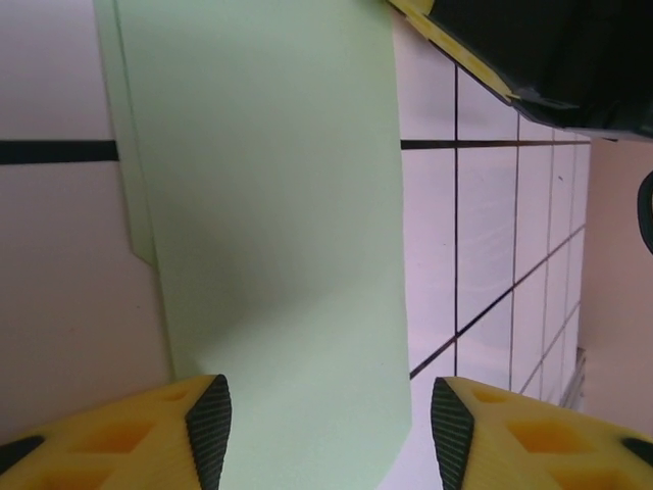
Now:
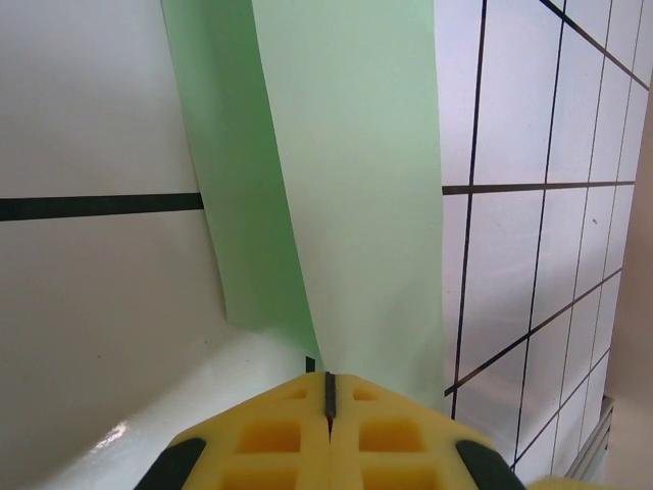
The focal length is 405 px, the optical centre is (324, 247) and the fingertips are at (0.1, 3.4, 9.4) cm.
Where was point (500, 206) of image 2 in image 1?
[482, 162]
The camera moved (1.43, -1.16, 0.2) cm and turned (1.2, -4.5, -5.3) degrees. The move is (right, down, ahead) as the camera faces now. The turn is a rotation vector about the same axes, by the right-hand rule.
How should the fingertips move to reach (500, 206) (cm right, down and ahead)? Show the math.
Same point in image 1: (482, 162)
Lens distortion: small
Corrected for the turn = (482, 162) rotated by (-1.2, 4.5, 5.3) degrees = (526, 185)
Shift in x = 526 - 500 = 26 px
Pixels from centre = 526 - 324 = 202 px
Depth = (focal length * move right - pixels from centre * move ahead) / shift = (405 * 1.43 - 202 * 0.2) / 26 = (579.15 - 40.4) / 26 = 538.75 / 26 = 20.7 cm
Right of the camera = (x - centre x) * depth / focal length = (500 - 324) * 20.7 / 405 = 9.0 cm
Down from the camera = (y - centre y) * depth / focal length = (206 - 247) * 20.7 / 405 = -2.1 cm
Offset = (right, down, depth) - fingertips = (9.0, -2.1, 20.7) - (0.1, 3.4, 9.4) = (8.9, -5.5, 11.3) cm
Between the fingers? no
